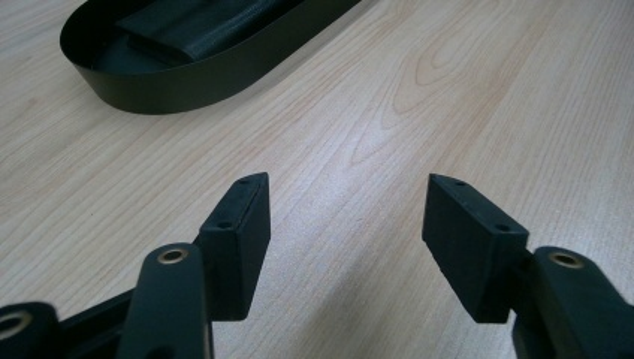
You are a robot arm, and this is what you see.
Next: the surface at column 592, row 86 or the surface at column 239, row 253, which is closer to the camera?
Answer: The surface at column 239, row 253
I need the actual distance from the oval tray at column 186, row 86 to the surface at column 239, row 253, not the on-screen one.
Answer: 15 centimetres
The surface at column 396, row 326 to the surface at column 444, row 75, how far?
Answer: 16 centimetres
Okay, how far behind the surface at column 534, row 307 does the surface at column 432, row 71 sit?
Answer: 15 centimetres
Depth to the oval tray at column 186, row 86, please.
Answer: 19 centimetres
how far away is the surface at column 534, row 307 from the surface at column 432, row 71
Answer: 18 centimetres
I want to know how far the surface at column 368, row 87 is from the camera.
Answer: 21 centimetres
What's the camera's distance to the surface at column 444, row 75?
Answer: 21 centimetres
